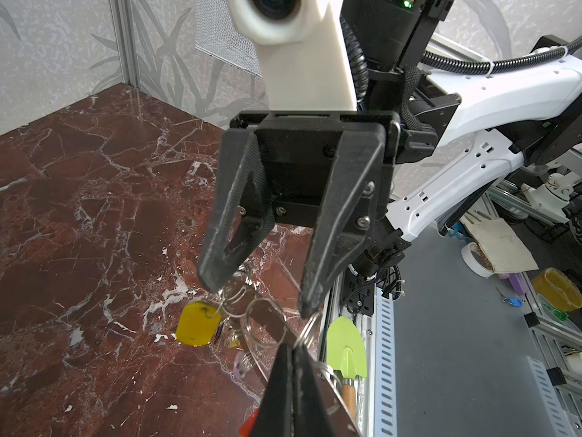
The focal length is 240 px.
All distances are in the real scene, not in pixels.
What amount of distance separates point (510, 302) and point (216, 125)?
37.35 inches

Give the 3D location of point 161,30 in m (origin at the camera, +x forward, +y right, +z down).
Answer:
(0.651, -0.343, -0.467)

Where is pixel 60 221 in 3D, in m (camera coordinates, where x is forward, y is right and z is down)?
(0.419, -0.392, 0.004)

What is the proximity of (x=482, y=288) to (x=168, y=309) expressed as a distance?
0.736 m

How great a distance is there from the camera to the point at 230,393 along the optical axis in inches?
13.63

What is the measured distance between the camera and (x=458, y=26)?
1.627 feet

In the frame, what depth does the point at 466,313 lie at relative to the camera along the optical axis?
0.570 m

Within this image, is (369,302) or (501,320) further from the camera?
(501,320)

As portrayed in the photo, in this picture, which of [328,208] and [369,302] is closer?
[328,208]

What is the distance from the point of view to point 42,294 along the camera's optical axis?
13.78 inches

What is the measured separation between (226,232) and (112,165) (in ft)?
1.795

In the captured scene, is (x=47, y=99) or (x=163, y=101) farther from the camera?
(x=163, y=101)

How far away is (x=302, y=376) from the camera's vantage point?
0.075 metres

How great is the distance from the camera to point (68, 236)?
409 mm

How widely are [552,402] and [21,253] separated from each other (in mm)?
994

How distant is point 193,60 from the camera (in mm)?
680

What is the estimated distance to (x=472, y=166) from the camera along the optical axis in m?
0.360

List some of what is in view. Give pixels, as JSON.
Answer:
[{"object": "yellow key", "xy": [196, 325]}]
